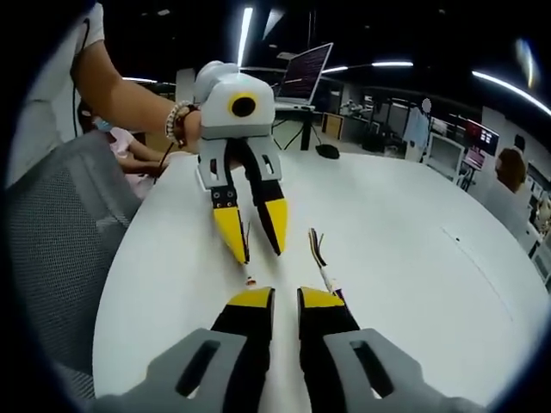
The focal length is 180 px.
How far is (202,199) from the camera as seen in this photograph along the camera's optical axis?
0.957ft

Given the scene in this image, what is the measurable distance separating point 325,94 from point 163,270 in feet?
18.80

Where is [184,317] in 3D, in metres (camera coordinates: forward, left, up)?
(0.127, 0.089, -0.098)

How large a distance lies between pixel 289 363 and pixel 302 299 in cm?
7.1

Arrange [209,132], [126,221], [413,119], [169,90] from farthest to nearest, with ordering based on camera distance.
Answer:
[169,90] > [413,119] > [126,221] > [209,132]

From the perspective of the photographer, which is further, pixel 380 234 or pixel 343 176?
pixel 343 176

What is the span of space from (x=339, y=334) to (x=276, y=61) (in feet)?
20.06

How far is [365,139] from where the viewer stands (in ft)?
13.41

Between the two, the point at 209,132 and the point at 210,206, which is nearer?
the point at 209,132

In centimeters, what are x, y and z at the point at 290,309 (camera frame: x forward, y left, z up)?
(15.0, -0.8, -9.2)

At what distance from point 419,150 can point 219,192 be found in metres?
3.46

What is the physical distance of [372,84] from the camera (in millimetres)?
3996

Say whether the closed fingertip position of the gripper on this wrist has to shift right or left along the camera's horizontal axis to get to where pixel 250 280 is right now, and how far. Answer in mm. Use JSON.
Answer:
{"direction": "left", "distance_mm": 43}

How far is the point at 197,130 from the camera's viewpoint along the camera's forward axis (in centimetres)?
18.5

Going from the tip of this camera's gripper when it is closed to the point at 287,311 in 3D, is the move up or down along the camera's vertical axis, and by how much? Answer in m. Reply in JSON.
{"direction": "down", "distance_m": 0.038}

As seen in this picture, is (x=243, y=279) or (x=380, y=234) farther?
(x=380, y=234)

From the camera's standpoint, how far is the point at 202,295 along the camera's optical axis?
151 mm

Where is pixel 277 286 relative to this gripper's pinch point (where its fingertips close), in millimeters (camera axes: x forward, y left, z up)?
(43, 16, -22)

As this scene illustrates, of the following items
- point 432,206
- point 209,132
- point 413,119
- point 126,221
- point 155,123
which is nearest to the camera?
point 209,132

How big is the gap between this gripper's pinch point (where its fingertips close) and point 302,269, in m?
0.07

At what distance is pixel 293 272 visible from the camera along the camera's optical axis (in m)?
0.19

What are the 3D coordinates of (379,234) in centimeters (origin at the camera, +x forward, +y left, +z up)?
(24.9, -14.8, -3.9)

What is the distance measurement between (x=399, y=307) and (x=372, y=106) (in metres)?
5.53

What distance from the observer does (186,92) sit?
175.80 inches

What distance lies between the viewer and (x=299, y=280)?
0.18 metres

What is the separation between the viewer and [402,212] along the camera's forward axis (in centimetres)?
31.2

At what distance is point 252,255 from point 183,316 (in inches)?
4.05
